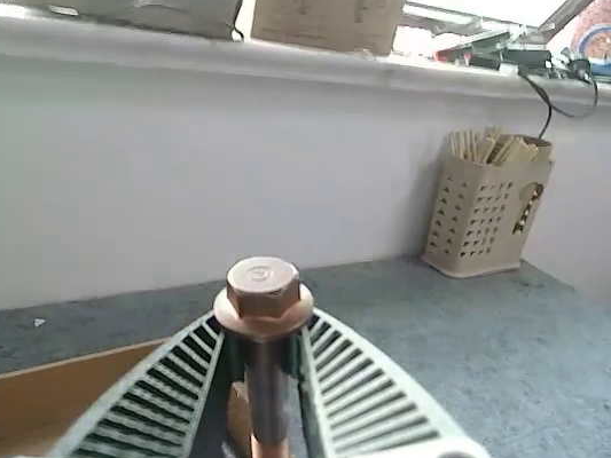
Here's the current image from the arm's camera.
The depth of the copper bolt @ <260, 286> is 11.4 cm.
From the lens, point <408, 210> is about 69.9 cm away.
The depth offset of point <329, 241> relative to point <116, 112> is 19.8 cm.
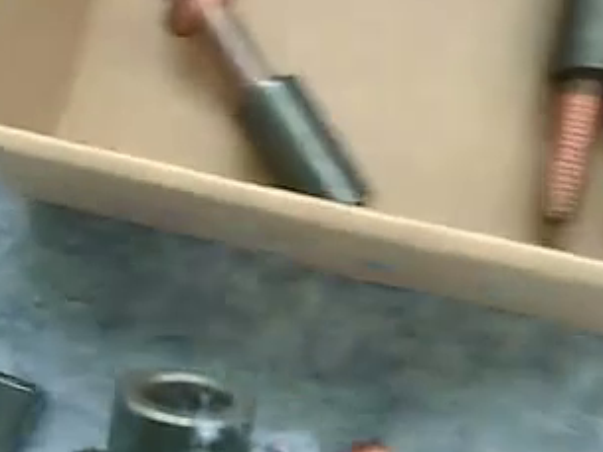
The depth of point <467, 415> is 20.2 cm.
From the lens, the upright sleeve @ <178, 415> is about 10.0 cm away.
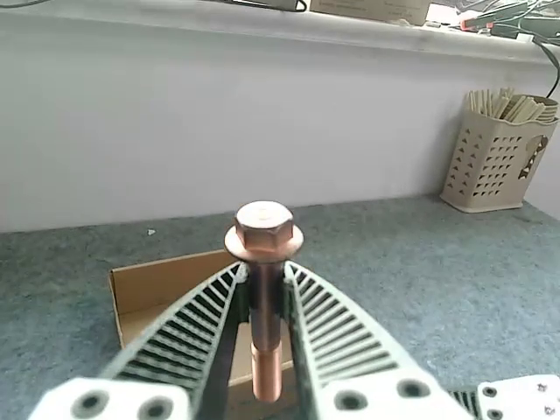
The depth of the copper bolt @ <264, 234> is 10.7 cm.
From the lens, point <275, 128> is about 52.6 cm away.
